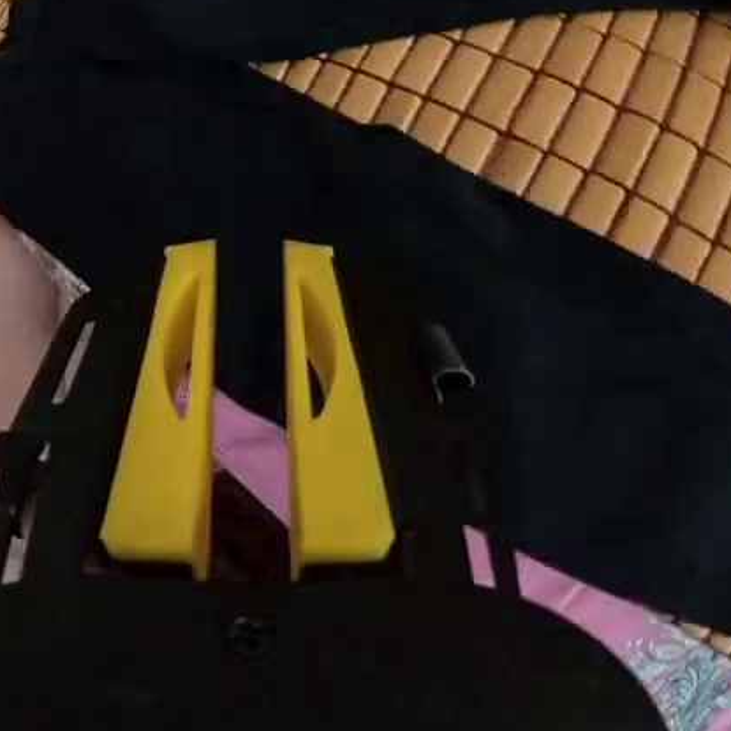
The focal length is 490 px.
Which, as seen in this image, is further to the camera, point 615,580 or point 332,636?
point 615,580

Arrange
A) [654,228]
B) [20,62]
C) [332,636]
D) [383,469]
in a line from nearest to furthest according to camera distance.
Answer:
[332,636] < [383,469] < [654,228] < [20,62]

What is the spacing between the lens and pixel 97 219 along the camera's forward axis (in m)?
0.282

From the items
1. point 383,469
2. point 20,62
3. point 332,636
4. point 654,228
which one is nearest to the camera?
point 332,636

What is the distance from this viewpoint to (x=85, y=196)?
28.4cm

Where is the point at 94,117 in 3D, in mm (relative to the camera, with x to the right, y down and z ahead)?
(-185, -167, 273)

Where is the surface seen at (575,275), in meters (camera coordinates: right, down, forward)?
(0.091, -0.034, 0.204)

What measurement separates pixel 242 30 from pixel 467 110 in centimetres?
13.8

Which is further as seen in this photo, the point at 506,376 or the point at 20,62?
the point at 20,62

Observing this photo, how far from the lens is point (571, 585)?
0.211 metres

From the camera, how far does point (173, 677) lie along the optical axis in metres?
0.046

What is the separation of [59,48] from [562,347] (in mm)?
401

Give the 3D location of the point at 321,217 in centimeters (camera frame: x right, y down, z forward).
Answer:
(-2.0, -7.2, 23.3)

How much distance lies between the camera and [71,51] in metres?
0.270

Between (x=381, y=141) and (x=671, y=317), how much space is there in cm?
15.3

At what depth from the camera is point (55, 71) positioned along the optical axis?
28.4 centimetres

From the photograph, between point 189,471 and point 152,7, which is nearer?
point 189,471

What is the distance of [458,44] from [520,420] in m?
0.183

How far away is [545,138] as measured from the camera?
0.209m

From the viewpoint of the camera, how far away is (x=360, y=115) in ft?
0.770

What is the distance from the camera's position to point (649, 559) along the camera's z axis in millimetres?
197

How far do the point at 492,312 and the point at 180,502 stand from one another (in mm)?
172

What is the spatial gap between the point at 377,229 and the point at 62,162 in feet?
0.814
